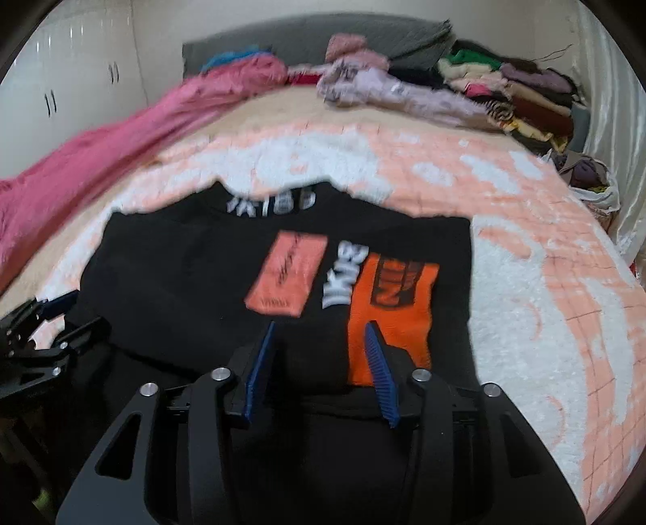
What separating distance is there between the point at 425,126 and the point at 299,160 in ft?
1.260

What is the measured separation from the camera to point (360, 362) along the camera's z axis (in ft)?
0.416

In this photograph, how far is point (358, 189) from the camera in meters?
0.278

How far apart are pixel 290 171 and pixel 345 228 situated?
0.167m

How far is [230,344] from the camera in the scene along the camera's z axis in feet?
0.445

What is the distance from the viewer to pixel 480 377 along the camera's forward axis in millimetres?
124

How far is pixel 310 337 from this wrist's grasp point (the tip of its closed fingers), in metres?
0.012

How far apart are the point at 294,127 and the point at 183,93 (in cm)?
57.7

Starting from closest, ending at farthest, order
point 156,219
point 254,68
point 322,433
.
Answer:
point 322,433 < point 156,219 < point 254,68

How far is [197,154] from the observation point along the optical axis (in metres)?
0.439

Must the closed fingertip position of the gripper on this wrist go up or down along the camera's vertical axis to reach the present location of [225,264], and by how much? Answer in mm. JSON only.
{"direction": "up", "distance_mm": 37}

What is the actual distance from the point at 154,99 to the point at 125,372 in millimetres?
2987

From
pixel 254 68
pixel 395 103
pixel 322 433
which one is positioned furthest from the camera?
pixel 254 68

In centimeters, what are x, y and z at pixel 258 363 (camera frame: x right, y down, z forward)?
(-2.3, 3.6, 8.5)

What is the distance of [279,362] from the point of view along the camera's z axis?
0.127 m

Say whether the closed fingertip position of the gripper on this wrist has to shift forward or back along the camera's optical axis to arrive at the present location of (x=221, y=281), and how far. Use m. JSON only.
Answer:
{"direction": "forward", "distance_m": 0.048}

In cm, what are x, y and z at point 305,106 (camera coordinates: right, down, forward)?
(-5.3, -53.3, 70.7)

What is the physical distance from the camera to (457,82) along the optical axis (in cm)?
101.9

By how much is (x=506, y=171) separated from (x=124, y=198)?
713 millimetres

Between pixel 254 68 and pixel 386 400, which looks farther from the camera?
pixel 254 68

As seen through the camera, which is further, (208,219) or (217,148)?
(217,148)

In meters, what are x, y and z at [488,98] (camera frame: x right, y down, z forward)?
(0.954, -0.955, 0.919)

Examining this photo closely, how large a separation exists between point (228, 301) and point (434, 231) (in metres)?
0.166

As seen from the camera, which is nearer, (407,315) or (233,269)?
(407,315)

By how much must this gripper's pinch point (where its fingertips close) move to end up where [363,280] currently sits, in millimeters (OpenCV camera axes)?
(27, -27, 31)

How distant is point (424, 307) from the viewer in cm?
13.5

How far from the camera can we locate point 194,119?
67.6cm
